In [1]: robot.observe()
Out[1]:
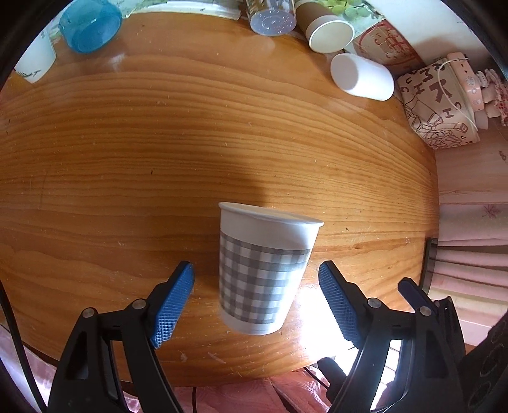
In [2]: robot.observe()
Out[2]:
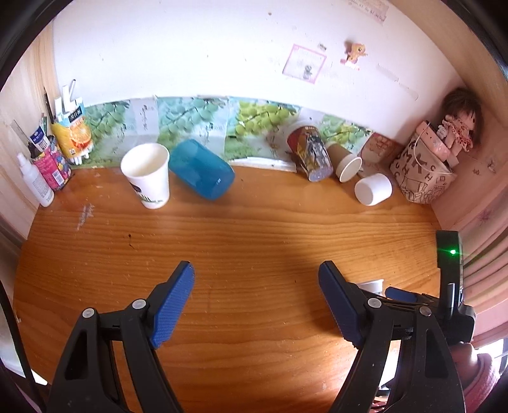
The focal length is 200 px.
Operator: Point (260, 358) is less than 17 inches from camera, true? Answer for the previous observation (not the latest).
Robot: yes
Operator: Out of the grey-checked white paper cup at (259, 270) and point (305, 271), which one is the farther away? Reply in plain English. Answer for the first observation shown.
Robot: That would be point (305, 271).
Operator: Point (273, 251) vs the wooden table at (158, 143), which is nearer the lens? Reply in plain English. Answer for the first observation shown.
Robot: It's point (273, 251).
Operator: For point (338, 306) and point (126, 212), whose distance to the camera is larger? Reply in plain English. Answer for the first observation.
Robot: Point (126, 212) is the farther one.
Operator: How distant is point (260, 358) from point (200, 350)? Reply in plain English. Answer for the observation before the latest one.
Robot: roughly 2.7 inches
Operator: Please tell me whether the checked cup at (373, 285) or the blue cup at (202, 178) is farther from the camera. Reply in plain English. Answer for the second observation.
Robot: The blue cup is farther.
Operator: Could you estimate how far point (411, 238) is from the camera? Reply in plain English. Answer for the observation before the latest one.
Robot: About 10.8 inches.
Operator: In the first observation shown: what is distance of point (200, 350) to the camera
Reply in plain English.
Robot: Looks like 5.8 inches.
